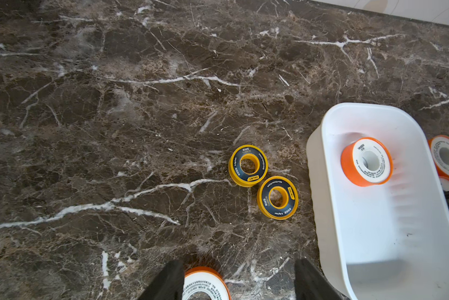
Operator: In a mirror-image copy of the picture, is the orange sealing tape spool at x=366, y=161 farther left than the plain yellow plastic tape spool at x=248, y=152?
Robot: yes
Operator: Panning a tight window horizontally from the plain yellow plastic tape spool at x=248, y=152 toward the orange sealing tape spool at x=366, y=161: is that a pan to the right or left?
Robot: right
